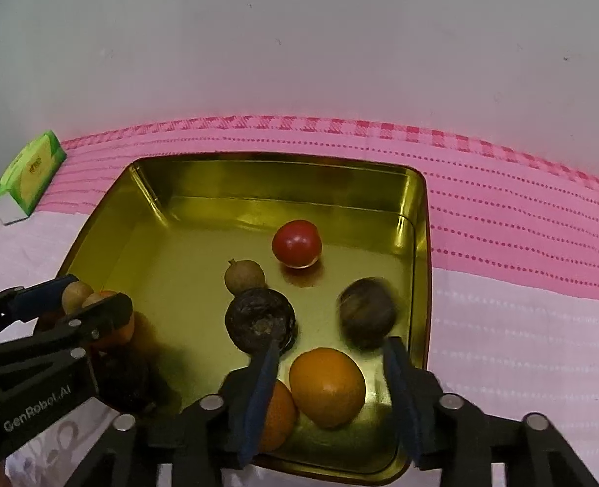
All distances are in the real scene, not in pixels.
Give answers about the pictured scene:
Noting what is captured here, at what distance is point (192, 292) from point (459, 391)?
183mm

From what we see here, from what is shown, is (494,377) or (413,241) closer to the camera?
(494,377)

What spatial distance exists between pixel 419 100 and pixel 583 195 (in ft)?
0.640

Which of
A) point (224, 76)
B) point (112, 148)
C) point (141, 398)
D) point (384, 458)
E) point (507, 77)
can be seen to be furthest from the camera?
point (112, 148)

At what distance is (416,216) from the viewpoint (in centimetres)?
18.4

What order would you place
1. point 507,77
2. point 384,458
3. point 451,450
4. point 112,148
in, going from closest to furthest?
point 451,450 < point 384,458 < point 507,77 < point 112,148

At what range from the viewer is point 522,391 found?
129mm

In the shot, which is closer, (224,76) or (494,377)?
(494,377)

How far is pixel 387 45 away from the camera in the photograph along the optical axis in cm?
22.1

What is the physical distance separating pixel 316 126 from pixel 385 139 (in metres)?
0.070

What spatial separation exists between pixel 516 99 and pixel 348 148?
0.176 meters

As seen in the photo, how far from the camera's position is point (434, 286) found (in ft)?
0.592

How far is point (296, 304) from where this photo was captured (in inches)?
7.35

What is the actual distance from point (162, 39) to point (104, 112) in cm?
17.4

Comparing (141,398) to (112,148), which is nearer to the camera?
(141,398)

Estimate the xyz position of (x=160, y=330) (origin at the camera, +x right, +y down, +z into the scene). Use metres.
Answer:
(-0.096, 0.057, 0.186)

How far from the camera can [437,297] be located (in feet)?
0.577

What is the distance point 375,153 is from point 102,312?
245 mm

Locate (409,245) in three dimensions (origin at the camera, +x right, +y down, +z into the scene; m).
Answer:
(0.076, 0.001, 0.200)

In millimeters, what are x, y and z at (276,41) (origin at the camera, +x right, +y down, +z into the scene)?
(-27, -196, 247)

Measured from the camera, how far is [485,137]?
0.830 ft

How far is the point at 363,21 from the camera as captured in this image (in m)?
0.210

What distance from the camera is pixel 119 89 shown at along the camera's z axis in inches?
12.76
